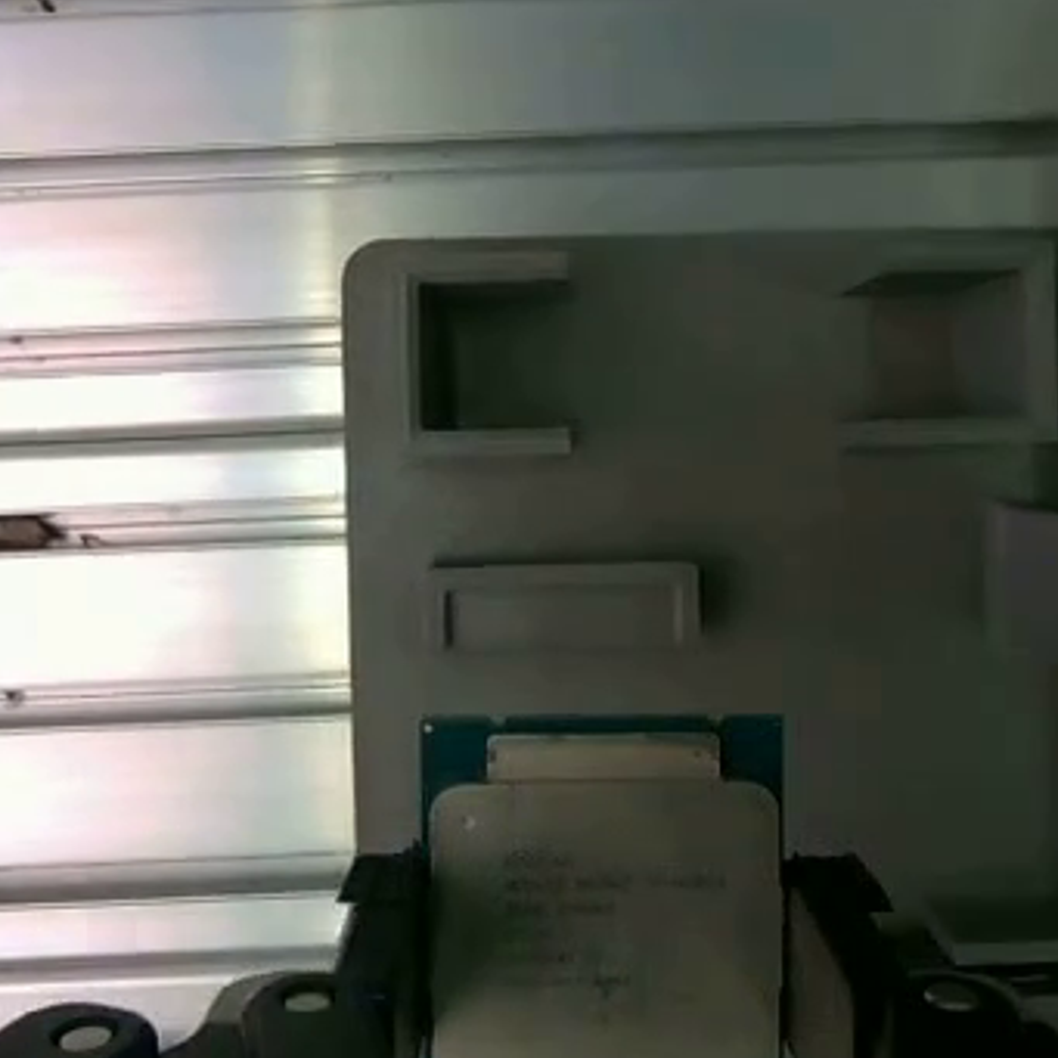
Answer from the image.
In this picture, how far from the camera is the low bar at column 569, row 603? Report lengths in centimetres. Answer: The camera is 25.7 cm from the low bar at column 569, row 603.
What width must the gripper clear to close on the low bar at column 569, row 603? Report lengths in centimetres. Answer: The low bar at column 569, row 603: about 1.7 cm.
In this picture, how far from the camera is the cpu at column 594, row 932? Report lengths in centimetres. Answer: 14.3 cm.
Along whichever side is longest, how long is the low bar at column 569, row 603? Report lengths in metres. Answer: 0.055 m or so.
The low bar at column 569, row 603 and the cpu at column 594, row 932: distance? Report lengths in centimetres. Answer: It's about 11.6 cm.
